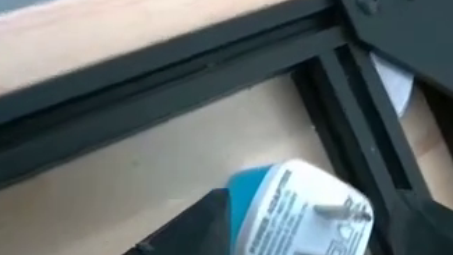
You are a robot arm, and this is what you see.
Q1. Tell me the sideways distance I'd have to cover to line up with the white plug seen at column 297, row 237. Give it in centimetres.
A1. 0.6 to the left

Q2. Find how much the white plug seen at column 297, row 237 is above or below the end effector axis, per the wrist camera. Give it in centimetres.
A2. 0.5 down

